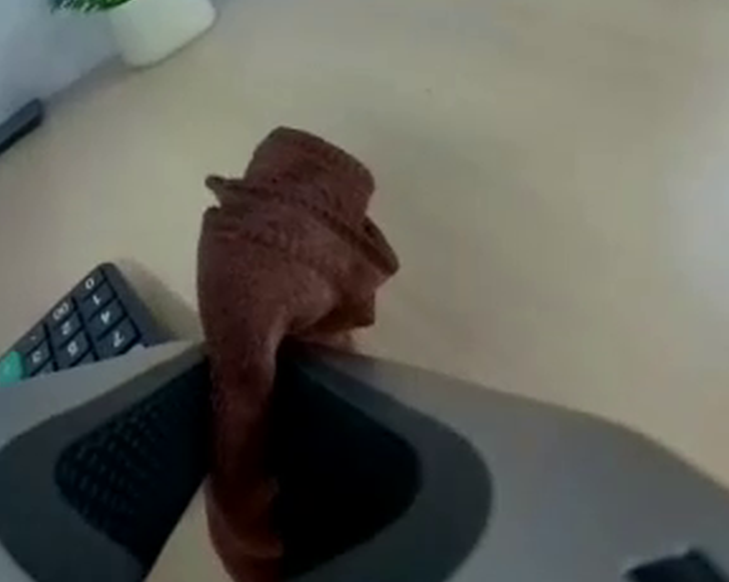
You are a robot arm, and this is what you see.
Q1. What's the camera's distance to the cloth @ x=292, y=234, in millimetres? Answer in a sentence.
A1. The estimated depth of the cloth @ x=292, y=234 from the camera is 83 mm.

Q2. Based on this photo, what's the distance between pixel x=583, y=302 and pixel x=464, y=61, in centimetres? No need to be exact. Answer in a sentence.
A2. The segment joining pixel x=583, y=302 and pixel x=464, y=61 has a length of 17 cm.

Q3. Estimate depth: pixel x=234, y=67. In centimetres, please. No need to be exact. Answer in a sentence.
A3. Seen from the camera, pixel x=234, y=67 lies at a depth of 28 cm.

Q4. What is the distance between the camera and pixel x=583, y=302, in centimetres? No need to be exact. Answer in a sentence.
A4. In camera coordinates, pixel x=583, y=302 has a depth of 16 cm.

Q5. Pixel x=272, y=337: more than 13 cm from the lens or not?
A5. no

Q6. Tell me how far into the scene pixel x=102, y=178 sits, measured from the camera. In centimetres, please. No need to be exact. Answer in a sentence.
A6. In this image, the depth of pixel x=102, y=178 is roughly 24 cm.

